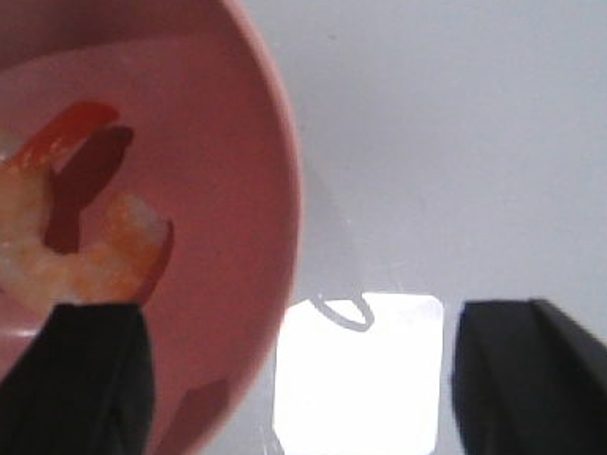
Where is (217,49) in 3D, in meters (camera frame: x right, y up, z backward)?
(-0.019, 0.038, -0.165)

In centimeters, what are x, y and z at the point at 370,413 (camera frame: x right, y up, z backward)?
(1.9, -5.2, -22.6)

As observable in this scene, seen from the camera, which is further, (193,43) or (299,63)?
(299,63)

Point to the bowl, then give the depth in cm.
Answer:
(258, 106), 16.2 cm

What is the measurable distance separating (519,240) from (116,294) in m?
0.11

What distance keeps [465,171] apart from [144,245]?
0.301ft

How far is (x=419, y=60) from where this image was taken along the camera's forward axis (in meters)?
0.22

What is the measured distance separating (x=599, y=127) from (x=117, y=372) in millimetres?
174

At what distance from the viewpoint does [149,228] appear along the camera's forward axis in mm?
196

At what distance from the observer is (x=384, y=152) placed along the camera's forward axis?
21.8 centimetres

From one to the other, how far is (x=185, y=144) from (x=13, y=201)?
4.4 centimetres

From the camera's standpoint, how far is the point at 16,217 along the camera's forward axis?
0.618 feet

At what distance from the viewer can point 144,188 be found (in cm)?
19.7

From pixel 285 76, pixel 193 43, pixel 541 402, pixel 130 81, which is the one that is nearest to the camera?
pixel 541 402

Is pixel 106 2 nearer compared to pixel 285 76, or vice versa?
pixel 106 2

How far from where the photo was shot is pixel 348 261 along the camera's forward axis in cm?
22.0

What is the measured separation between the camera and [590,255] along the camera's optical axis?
8.95 inches

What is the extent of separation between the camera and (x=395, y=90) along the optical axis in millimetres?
217
